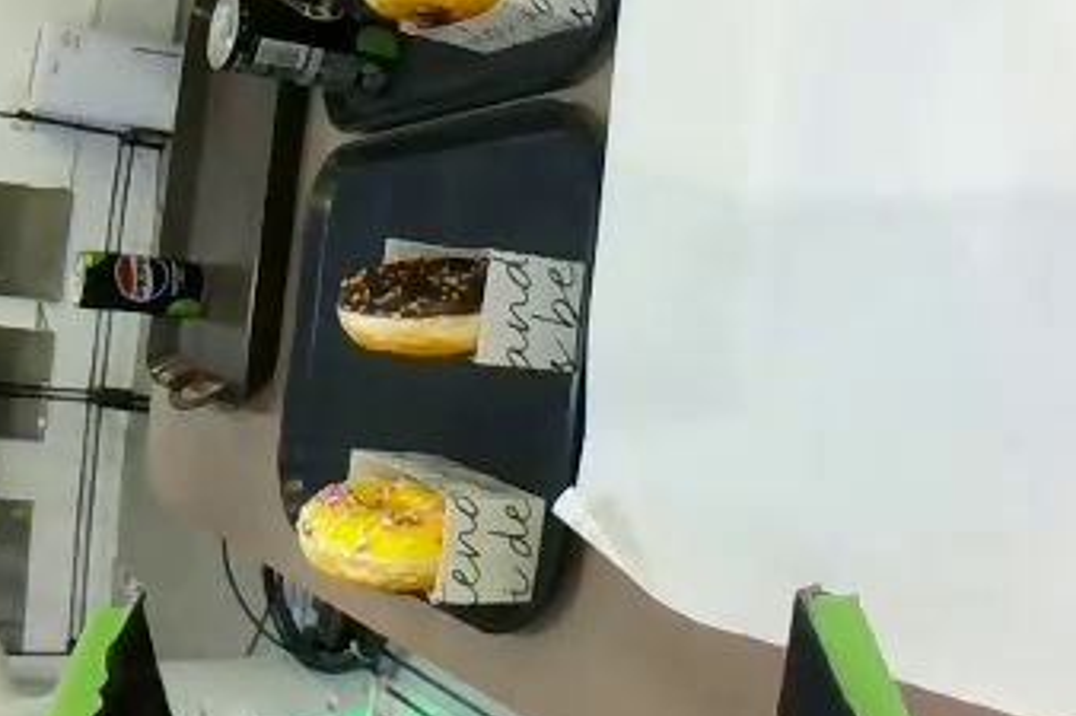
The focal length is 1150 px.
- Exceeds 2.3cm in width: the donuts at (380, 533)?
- yes
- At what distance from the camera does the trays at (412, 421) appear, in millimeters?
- approx. 665mm
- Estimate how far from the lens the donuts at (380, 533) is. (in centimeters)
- approx. 55.0cm
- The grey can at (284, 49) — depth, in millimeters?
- approx. 683mm
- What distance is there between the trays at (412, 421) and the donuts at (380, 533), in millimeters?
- approx. 123mm
